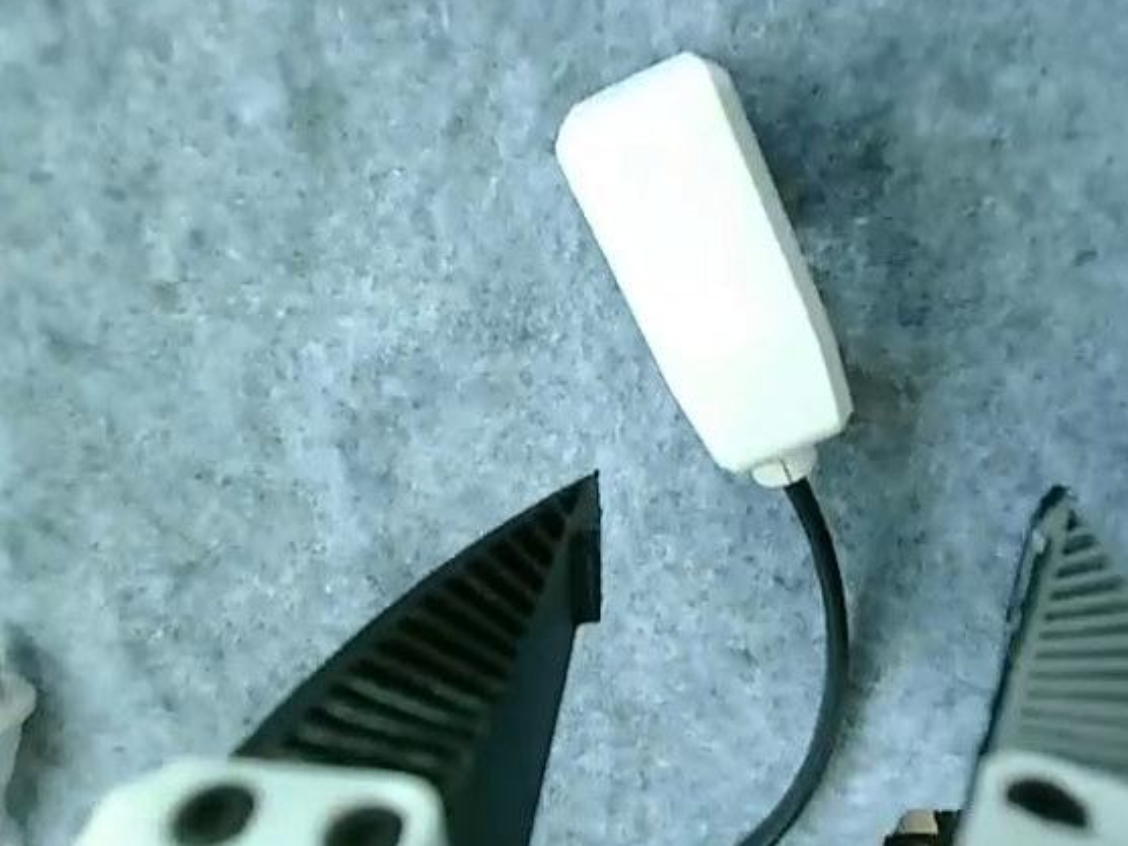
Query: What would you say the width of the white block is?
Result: 0.022 metres
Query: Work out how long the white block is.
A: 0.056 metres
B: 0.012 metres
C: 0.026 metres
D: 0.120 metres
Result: A
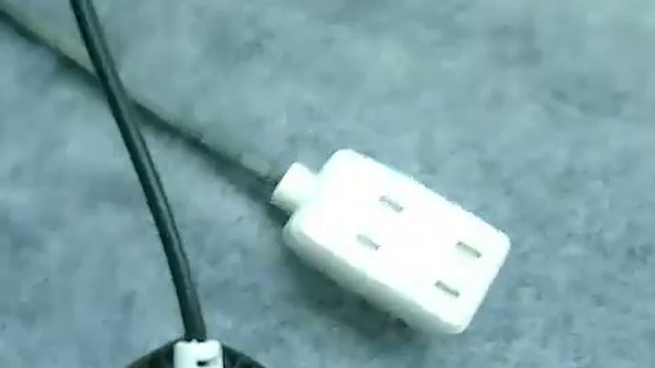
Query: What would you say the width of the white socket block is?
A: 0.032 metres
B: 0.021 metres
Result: A
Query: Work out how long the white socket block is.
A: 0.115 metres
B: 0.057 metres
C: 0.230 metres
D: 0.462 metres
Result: B
